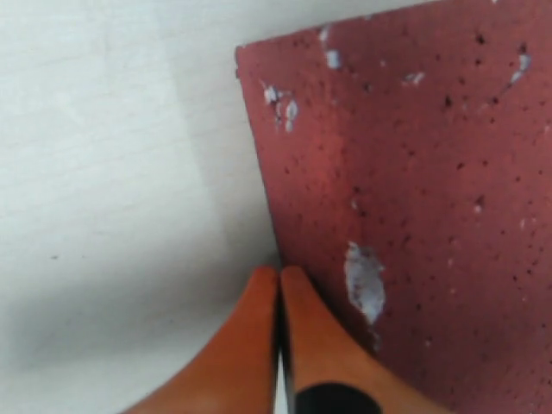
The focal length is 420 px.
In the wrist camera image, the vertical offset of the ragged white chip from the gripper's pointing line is 2.2 cm up.
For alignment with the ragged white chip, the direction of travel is right.
